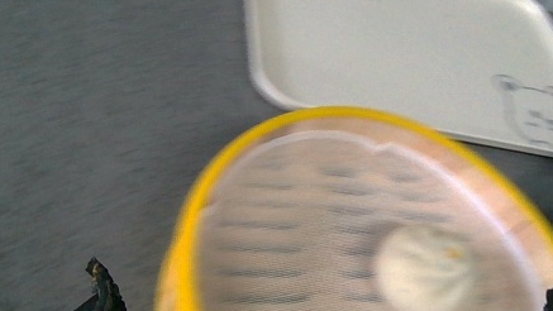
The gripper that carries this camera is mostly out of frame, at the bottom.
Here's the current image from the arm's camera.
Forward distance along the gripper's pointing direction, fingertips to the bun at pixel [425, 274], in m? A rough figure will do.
0.13
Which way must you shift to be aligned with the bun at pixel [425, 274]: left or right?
right
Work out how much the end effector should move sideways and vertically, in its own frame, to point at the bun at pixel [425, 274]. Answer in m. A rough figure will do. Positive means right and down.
[0.06, 0.09]
